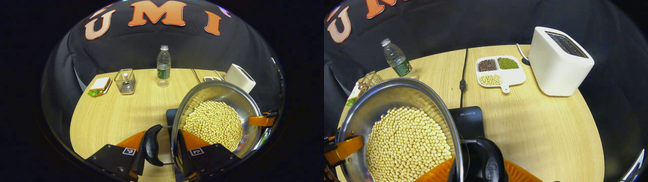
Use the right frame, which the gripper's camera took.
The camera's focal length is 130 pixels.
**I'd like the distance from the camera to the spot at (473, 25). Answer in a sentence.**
The spot at (473, 25) sits 47.9 centimeters from the camera.

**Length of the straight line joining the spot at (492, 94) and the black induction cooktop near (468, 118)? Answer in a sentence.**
The actual distance between the spot at (492, 94) and the black induction cooktop near (468, 118) is close to 12.4 centimeters.

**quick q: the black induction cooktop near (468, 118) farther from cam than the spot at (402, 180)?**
Yes

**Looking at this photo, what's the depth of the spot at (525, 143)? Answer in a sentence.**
The depth of the spot at (525, 143) is 25.0 centimeters.

